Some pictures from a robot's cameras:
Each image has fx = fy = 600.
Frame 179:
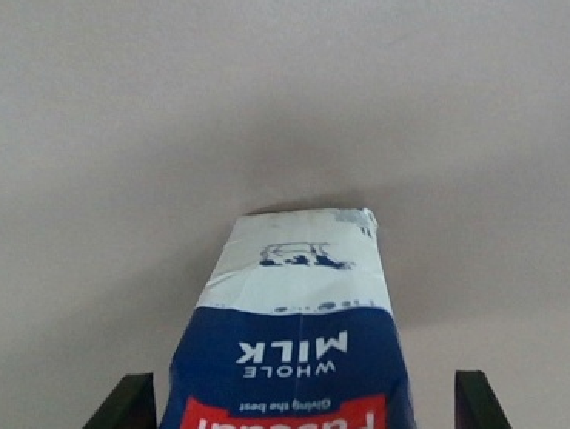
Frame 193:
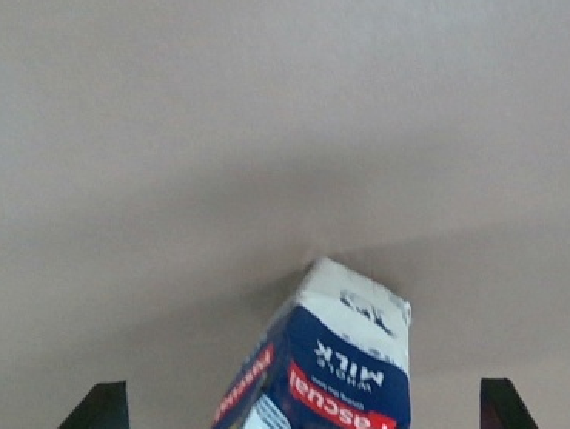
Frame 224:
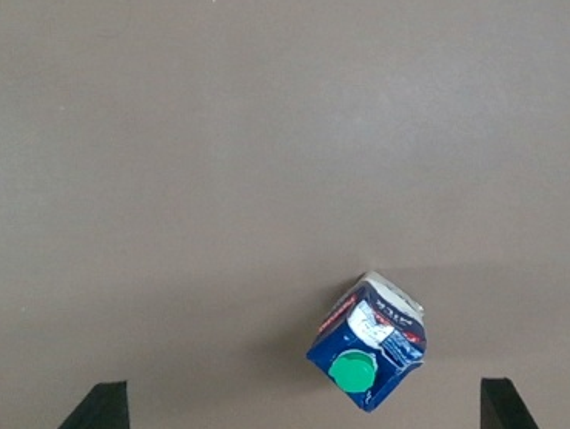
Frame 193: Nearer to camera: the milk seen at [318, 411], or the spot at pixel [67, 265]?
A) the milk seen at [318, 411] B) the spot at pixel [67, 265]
A)
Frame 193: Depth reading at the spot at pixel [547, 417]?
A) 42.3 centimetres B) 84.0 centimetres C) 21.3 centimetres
A)
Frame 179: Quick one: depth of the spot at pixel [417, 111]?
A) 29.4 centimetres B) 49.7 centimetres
A)
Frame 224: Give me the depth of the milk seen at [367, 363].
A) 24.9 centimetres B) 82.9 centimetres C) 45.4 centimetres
C)
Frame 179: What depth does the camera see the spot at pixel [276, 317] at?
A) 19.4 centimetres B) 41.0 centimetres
A)
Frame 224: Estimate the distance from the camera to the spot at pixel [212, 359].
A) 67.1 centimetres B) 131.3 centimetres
A)
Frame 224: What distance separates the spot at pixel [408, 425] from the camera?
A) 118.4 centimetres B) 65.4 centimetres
B)
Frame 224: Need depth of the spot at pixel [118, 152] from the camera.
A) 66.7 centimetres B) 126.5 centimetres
A)
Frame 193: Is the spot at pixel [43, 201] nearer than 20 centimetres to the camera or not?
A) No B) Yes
A)
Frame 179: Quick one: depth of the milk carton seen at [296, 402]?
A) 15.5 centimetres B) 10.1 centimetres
A)
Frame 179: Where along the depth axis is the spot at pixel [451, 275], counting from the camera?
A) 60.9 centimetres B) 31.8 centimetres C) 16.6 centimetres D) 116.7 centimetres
B)
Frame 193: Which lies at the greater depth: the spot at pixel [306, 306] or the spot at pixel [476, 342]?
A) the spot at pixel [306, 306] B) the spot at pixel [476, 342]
B)
